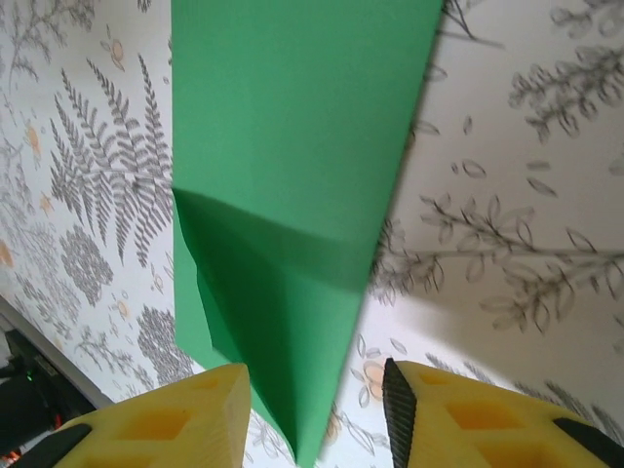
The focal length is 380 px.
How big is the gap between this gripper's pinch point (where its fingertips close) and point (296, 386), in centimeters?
5.4

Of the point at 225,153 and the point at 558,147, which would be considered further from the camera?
the point at 225,153

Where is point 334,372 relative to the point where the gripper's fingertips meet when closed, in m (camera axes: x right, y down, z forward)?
(0.006, 0.012, 0.037)

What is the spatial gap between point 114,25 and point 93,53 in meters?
0.02

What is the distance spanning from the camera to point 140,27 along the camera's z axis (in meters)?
0.14

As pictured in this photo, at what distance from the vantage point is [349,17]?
9.3cm

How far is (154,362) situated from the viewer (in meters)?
0.22

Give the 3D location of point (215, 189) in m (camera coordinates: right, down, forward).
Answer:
(-0.037, -0.016, 0.142)

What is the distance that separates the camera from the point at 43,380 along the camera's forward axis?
362 millimetres

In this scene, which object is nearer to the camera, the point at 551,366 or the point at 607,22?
the point at 607,22

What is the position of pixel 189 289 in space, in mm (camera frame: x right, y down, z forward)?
(-57, 25, 173)

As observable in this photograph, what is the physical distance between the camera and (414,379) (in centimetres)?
7.8

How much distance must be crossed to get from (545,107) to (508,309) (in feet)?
0.15

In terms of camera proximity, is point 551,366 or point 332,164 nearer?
point 551,366

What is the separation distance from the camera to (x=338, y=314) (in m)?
0.12

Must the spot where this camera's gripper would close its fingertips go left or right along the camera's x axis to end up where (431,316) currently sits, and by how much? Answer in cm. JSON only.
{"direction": "right", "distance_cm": 3.0}

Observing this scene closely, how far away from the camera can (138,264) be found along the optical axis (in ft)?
0.65

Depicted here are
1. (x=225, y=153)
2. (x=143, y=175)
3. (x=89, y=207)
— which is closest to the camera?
(x=225, y=153)

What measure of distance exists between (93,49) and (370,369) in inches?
6.90

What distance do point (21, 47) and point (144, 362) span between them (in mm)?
192

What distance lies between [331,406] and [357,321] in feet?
0.13

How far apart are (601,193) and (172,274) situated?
16.4 cm

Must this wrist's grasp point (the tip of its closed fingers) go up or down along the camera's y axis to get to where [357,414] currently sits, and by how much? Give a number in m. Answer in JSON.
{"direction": "down", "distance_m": 0.027}

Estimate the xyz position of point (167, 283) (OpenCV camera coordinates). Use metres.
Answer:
(-0.072, 0.024, 0.185)

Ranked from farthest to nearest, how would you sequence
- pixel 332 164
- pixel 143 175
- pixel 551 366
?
pixel 143 175 → pixel 332 164 → pixel 551 366

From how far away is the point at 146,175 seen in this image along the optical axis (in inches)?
6.62

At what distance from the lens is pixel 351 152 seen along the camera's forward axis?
10.3 centimetres
